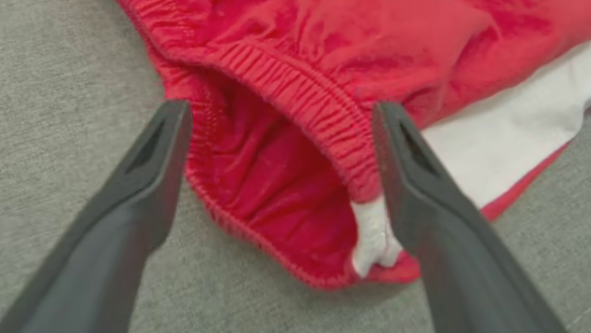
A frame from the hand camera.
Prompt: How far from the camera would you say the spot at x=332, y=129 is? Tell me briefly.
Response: Approximately 122 mm.

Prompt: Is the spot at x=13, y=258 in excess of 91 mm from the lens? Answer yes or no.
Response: yes

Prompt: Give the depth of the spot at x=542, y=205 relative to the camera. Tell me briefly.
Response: Approximately 187 mm.

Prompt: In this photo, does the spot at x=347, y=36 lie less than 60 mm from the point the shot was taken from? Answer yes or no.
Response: no

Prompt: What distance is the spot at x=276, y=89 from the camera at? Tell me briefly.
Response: I'd say 129 mm.

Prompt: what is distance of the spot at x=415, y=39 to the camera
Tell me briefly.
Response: Depth: 134 mm.

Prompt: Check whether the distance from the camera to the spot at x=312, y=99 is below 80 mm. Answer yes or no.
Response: no

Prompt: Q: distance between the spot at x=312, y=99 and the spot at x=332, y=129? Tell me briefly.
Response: Around 10 mm, point to point.

